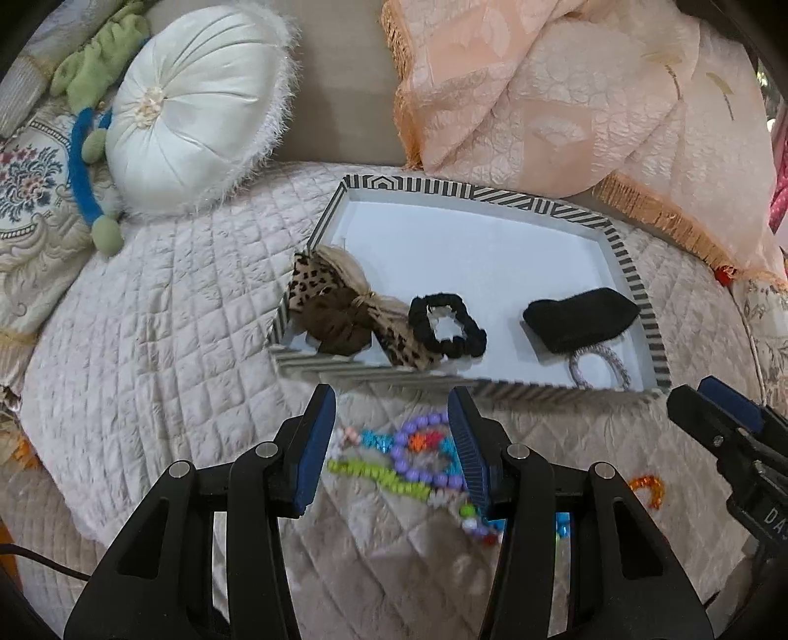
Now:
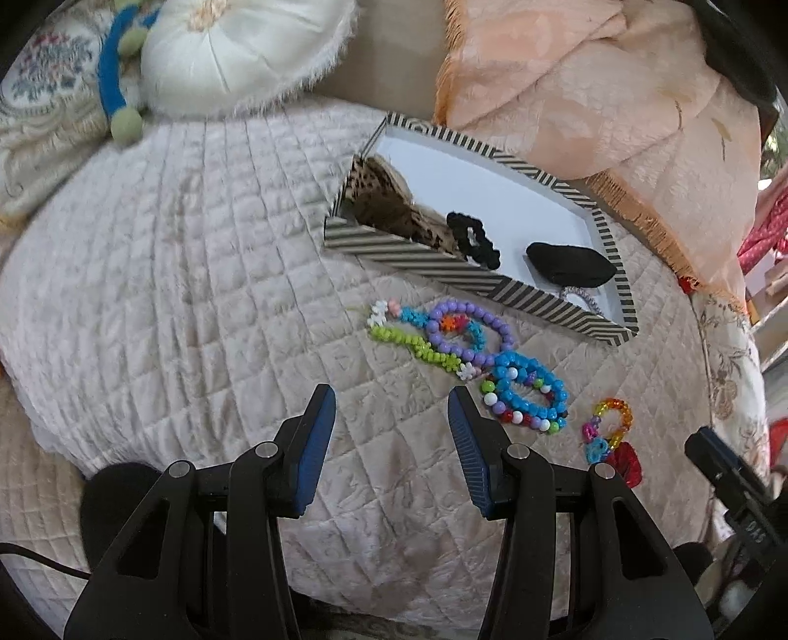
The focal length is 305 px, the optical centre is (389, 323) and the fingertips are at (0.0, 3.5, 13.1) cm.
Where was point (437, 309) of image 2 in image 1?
[403, 431]
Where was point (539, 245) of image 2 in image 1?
[539, 305]
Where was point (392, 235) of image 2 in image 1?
[338, 356]
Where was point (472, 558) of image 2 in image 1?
out of view
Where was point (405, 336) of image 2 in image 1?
[363, 469]
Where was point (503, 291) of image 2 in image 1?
[487, 389]
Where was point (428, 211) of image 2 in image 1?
[388, 303]
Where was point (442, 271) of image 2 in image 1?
[408, 381]
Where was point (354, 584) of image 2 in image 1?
out of view
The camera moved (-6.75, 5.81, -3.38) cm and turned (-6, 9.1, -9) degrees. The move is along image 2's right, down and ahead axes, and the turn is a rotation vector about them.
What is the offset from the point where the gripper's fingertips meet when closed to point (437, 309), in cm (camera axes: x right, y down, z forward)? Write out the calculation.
Match in image 1: (403, 431)
Lens distortion: small
Corrected for the turn = (403, 431) rotated by (6, -9.1, 9) degrees = (341, 394)
Parallax in x = 341 - 437 = -96 px
Pixels from centre = 341 - 389 = -48 px
Depth = (focal length × move right - pixels from centre × move ahead) / parallax = (305 × (-6.75) - (-48) × (-3.38)) / (-96) = (-2058.75 - 162.24) / (-96) = -2220.99 / (-96) = 23.1 cm
Right of the camera = (x - centre x) × depth / focal length = (437 - 389) × 23.1 / 305 = 3.6 cm
Down from the camera = (y - centre y) × depth / focal length = (309 - 323) × 23.1 / 305 = -1.1 cm
Offset = (right, down, depth) - fingertips = (3.6, -1.1, 23.1) - (0.0, 3.5, 13.1) = (3.6, -4.6, 10.0) cm
If I closed now, would that point be between the fingertips? no
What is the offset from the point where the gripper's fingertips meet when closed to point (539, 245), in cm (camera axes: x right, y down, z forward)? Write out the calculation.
Match in image 1: (539, 305)
Lens distortion: too large to triangulate
Estimated depth ≈ 28.0 cm
Right of the camera ≈ 15.3 cm
Down from the camera ≈ -8.0 cm
Offset = (right, down, depth) - fingertips = (15.3, -8.0, 28.0) - (0.0, 3.5, 13.1) = (15.3, -11.5, 14.9) cm
If I closed now, would that point be between the fingertips? no
